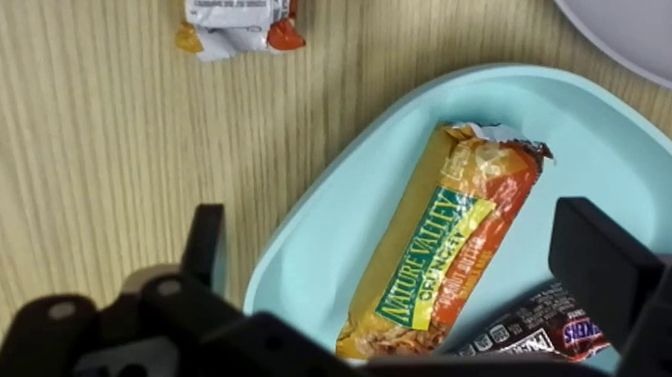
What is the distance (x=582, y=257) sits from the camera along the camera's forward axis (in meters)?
0.149

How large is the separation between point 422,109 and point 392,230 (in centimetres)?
5.4

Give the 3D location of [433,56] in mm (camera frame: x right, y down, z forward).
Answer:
(38, -52, 242)

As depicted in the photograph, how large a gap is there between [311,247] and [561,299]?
118 mm

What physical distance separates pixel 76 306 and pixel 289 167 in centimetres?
15.8

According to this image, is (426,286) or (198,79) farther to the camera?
(426,286)

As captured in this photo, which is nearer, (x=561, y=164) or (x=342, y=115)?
(x=342, y=115)

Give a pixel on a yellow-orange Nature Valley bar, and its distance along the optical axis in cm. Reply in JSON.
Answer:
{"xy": [445, 239], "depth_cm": 24.8}

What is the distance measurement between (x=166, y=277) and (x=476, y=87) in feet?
0.563

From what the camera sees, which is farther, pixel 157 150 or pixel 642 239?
pixel 642 239

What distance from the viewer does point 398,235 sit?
25.8 centimetres

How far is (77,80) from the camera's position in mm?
224

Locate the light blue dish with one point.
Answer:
[310,229]

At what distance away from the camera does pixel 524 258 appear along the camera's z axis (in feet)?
0.973

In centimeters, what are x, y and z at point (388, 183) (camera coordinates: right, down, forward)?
(2.2, -0.3, 26.6)

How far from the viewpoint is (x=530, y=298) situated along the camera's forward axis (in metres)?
0.298

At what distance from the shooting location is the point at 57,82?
22.4 centimetres

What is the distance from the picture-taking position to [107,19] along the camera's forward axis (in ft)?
0.705

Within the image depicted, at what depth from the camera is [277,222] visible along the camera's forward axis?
0.270 meters
